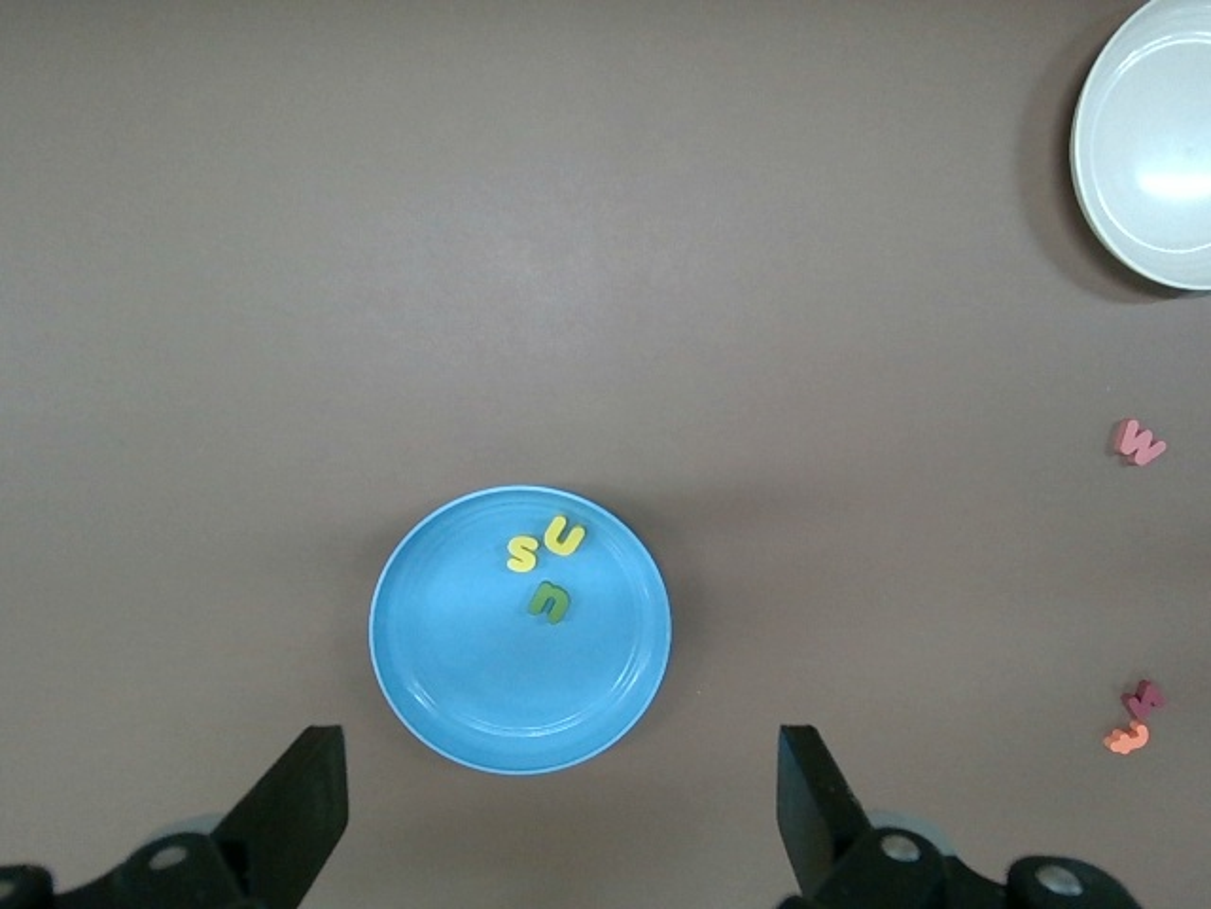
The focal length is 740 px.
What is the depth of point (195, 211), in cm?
45.6
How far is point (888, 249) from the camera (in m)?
0.493
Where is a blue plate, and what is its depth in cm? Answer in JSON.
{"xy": [519, 652], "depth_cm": 50.3}
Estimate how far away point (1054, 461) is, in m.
0.522
